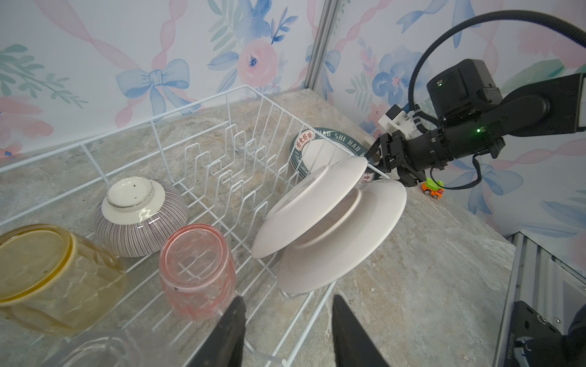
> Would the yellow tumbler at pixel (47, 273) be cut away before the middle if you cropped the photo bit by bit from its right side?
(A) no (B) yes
A
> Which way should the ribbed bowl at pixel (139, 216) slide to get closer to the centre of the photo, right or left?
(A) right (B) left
A
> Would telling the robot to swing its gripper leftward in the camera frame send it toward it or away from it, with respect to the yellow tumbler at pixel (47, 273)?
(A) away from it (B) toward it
B
